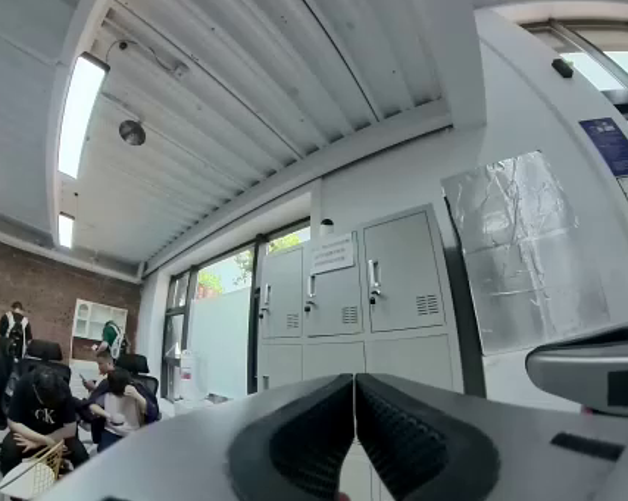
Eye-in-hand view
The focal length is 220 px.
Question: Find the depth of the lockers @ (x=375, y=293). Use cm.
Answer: 76.6 cm

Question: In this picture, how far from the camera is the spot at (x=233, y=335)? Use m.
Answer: 2.424 m

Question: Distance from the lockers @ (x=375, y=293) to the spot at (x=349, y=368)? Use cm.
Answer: 29.3 cm

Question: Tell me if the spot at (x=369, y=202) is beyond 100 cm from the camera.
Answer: yes

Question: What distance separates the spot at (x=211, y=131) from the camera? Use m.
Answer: 1.637 m

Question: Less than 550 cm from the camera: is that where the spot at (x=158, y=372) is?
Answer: yes

